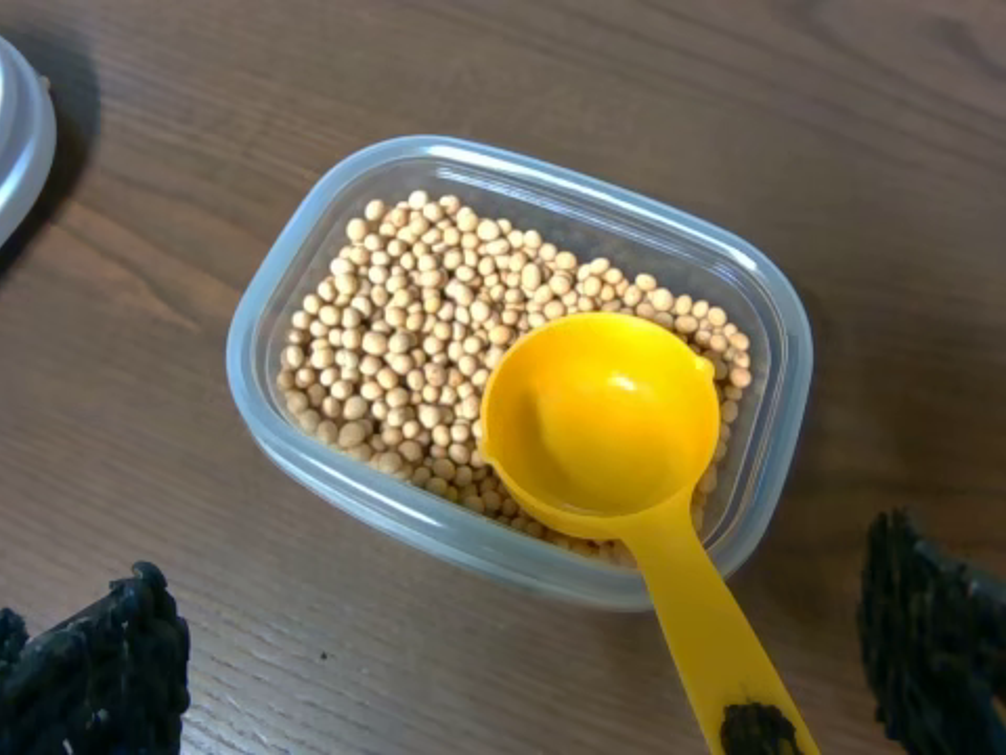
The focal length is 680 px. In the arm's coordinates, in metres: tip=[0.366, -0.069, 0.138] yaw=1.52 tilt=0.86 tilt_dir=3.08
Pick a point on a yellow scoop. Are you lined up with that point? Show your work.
Yellow scoop: at (598, 416)
Spot straight below the gripper: (492, 658)
Gap right in the image ≈ 0.032 m
Gap up in the image ≈ 0.070 m
Image right, in the arm's axes = (cos(yaw), sin(yaw)) = (cos(1.52), sin(1.52)) = (0.051, 0.999)
Image up, in the arm's axes = (-sin(yaw), cos(yaw)) = (-0.999, 0.051)
Move = gap right × image right + gap up × image up = 0.032 × (0.051, 0.999) + 0.070 × (-0.999, 0.051) = (-0.068, 0.036) m
New position = tip + move = (0.366, -0.069) + (-0.068, 0.036) = (0.298, -0.033) m
Distance to move = √((-0.068)² + 0.036²) = 0.077 m
Lined up (within 0.02 m)? 0.077 ≥ 0.02, so no
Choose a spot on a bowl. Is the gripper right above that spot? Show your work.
Bowl: at (602, 221)
Spot straight below the gripper: (492, 658)
Gap right in the image ≈ 0.033 m
Gap up in the image ≈ 0.128 m
Image right, in the arm's axes = (cos(yaw), sin(yaw)) = (cos(1.52), sin(1.52)) = (0.051, 0.999)
Image up, in the arm's axes = (-sin(yaw), cos(yaw)) = (-0.999, 0.051)
Move = gap right × image right + gap up × image up = 0.033 × (0.051, 0.999) + 0.128 × (-0.999, 0.051) = (-0.126, 0.039) m
New position = tip + move = (0.366, -0.069) + (-0.126, 0.039) = (0.240, -0.030) m
Distance to move = √((-0.126)² + 0.039²) = 0.132 m
Lined up (within 0.02 m)? 0.132 ≥ 0.02, so no
